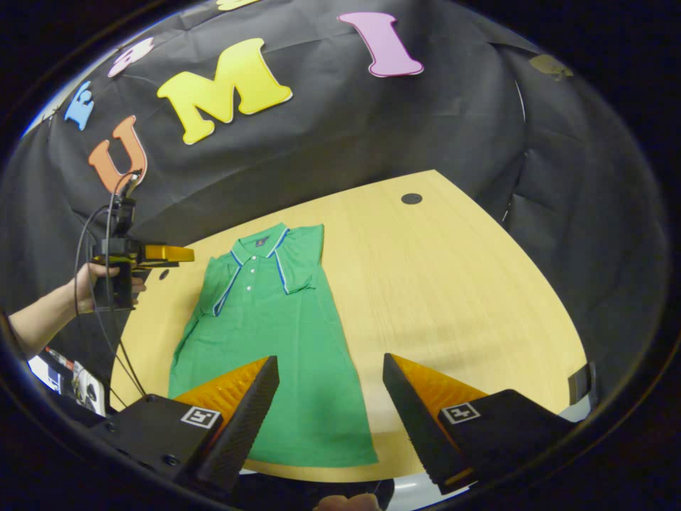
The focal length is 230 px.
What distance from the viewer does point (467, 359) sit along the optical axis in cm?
24.1

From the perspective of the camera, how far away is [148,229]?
618mm

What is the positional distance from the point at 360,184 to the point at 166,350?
28.91 inches

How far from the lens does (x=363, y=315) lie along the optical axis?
343mm

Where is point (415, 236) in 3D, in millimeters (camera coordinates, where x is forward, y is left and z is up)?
(448, -153, 44)

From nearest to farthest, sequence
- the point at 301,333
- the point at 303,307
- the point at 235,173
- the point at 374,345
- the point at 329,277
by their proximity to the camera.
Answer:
the point at 374,345 → the point at 301,333 → the point at 303,307 → the point at 329,277 → the point at 235,173

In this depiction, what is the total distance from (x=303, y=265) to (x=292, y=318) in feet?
0.447

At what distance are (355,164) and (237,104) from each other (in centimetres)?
38.9

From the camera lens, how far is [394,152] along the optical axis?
0.588m

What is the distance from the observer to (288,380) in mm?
282

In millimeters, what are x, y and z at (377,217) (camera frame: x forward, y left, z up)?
(531, -87, 102)

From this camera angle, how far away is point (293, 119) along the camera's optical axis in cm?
48.5

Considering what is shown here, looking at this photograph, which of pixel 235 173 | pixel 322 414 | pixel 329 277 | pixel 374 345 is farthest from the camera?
pixel 235 173

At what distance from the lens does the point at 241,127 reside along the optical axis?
18.78 inches

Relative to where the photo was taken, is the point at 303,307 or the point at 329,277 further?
the point at 329,277

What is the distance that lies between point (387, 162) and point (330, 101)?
263 millimetres

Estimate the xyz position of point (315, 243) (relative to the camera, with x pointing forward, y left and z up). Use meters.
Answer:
(0.510, 0.056, 0.030)

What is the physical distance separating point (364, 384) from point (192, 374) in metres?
0.321

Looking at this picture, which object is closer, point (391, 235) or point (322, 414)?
point (322, 414)

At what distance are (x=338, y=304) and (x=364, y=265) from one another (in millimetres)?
102

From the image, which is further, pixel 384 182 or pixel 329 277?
pixel 384 182

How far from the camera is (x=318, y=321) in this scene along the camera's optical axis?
0.353 meters

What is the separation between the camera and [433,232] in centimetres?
44.3
